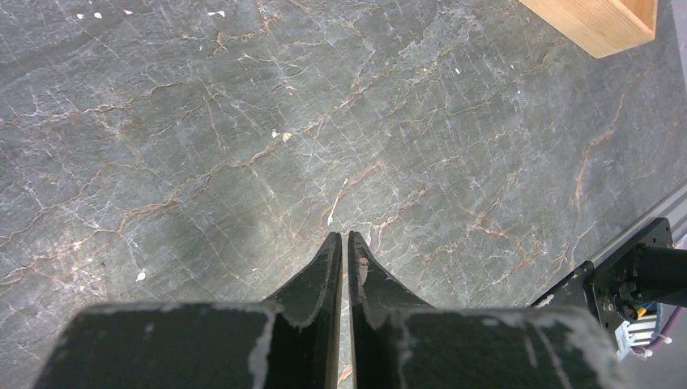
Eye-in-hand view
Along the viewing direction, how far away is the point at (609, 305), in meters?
0.377 meters
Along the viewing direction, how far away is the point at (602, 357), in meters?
0.031 meters
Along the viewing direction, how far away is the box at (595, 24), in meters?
0.339 meters
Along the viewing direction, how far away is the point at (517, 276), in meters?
0.319 meters
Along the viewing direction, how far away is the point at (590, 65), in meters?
0.391 meters
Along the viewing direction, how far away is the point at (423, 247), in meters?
0.268 meters
